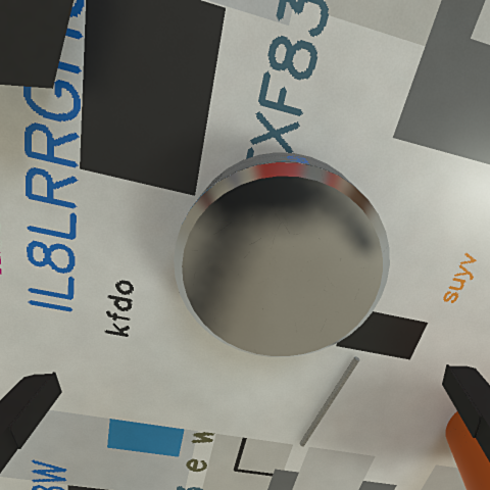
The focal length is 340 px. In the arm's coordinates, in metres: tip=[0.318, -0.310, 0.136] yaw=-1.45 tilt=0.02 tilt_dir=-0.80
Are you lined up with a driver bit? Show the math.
Driver bit: pixel (330, 400)
Where the gripper would land: (258, 294)
Offset right in the picture: about 0.037 m
Offset up in the picture: about -0.090 m
Picture right, in the arm's axes = (cos(yaw), sin(yaw)) = (cos(-1.45), sin(-1.45)) = (0.121, -0.993)
Picture up, in the arm's axes = (-sin(yaw), cos(yaw)) = (0.993, 0.121)
Move = offset right * picture right + offset up * picture up = 0.037 * (0.121, -0.993) + (-0.090) * (0.993, 0.121) = (-0.085, -0.048) m
Target = tip + move = (0.318, -0.310) + (-0.085, -0.048) = (0.233, -0.358) m
Distance to move = sqrt((-0.085)^2 + (-0.048)^2) = 0.098 m
Lined up (within 0.02 m)? 0.098 >= 0.02, so no
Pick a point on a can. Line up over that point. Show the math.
Can: pixel (281, 256)
Where the gripper would land: (258, 294)
Offset right in the picture: about 0.009 m
Offset up in the picture: about 0.016 m
Picture right, in the arm's axes = (cos(yaw), sin(yaw)) = (cos(-1.45), sin(-1.45)) = (0.121, -0.993)
Picture up, in the arm's axes = (-sin(yaw), cos(yaw)) = (0.993, 0.121)
Move = offset right * picture right + offset up * picture up = 0.009 * (0.121, -0.993) + 0.016 * (0.993, 0.121) = (0.017, -0.007) m
Target = tip + move = (0.318, -0.310) + (0.017, -0.007) = (0.335, -0.317) m
Distance to move = sqrt(0.017^2 + (-0.007)^2) = 0.018 m
Already lined up (within 0.02 m)? 0.018 < 0.02, so yes
